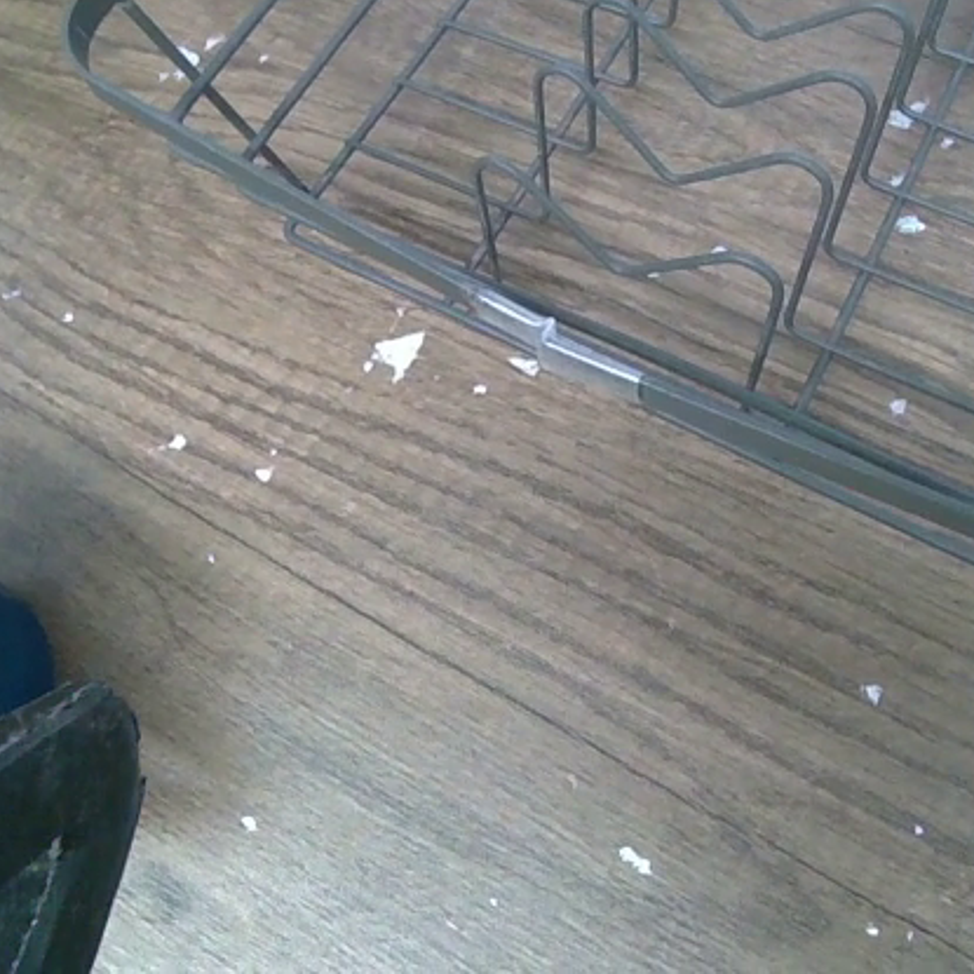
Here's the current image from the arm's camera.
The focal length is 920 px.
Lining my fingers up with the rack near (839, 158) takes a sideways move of 95 millimetres right.
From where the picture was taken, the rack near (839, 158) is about 315 millimetres away.
